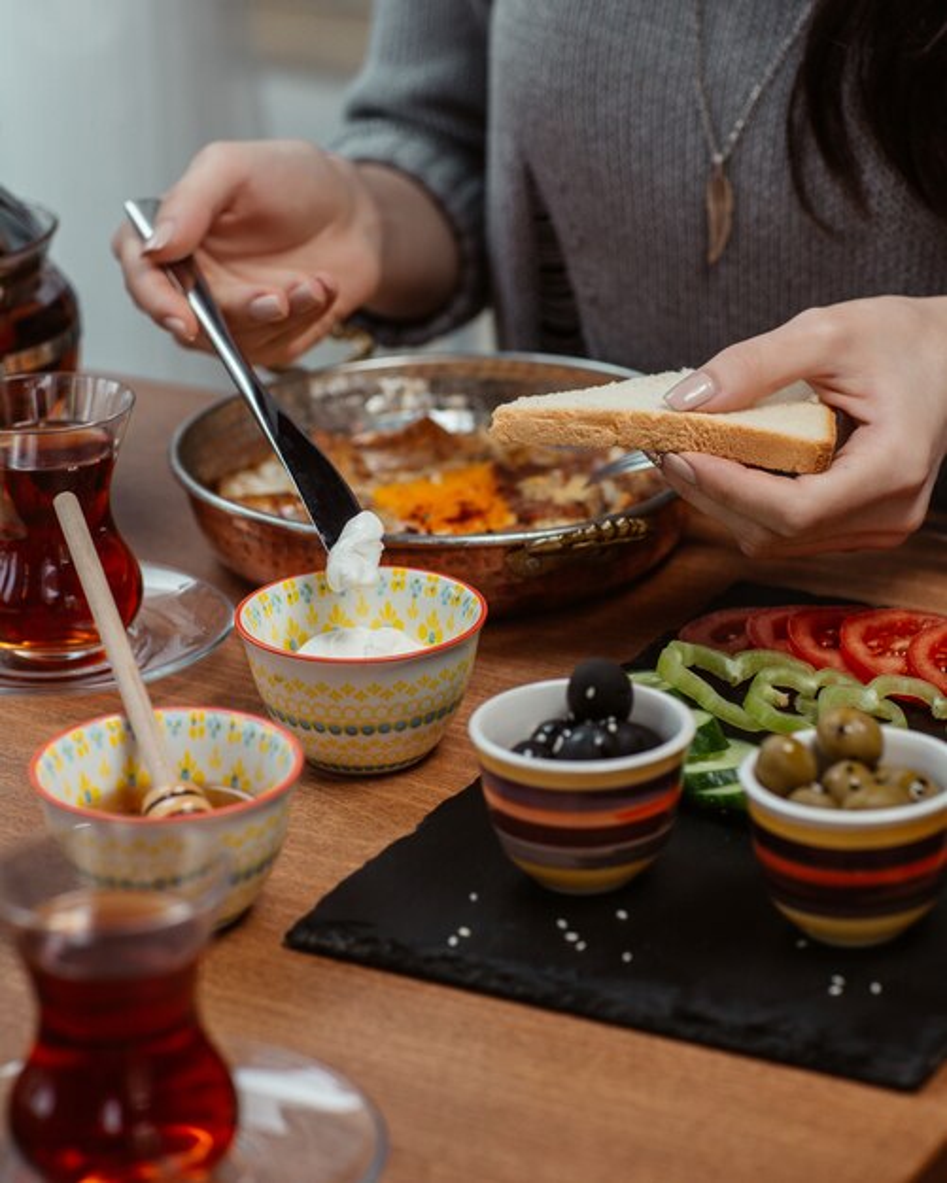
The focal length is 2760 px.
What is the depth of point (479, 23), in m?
1.455
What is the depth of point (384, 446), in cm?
122.8
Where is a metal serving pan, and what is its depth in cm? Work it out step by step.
Pixel: (450, 554)
Edges: (174, 437), (681, 524)
Size in the image = √((681 - 174)² + (524 - 437)²) = 514 px
Actual size ≈ 20.6 cm
Distance from the camera = focal length × actual size / size in the image = 2760 × 20.6 / 514 = 110.6 cm
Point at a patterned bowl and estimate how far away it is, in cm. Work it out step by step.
Pixel: (197, 758)
Edges: (34, 788), (288, 802)
Size in the image = √((288 - 34)² + (802 - 788)²) = 254 px
Actual size ≈ 8.1 cm
Distance from the camera = focal length × actual size / size in the image = 2760 × 8.1 / 254 = 88.0 cm
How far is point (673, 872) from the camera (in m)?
0.895
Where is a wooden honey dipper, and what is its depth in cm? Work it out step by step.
Pixel: (125, 673)
Edges: (61, 496), (178, 813)
Size in the image = √((178 - 61)² + (813 - 496)²) = 338 px
Actual size ≈ 11.0 cm
Distance from the camera = focal length × actual size / size in the image = 2760 × 11.0 / 338 = 89.8 cm
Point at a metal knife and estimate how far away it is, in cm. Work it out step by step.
Pixel: (265, 409)
Edges: (133, 201), (341, 530)
Size in the image = √((341 - 133)² + (530 - 201)²) = 389 px
Actual size ≈ 15.1 cm
Distance from the camera = focal length × actual size / size in the image = 2760 × 15.1 / 389 = 107.1 cm
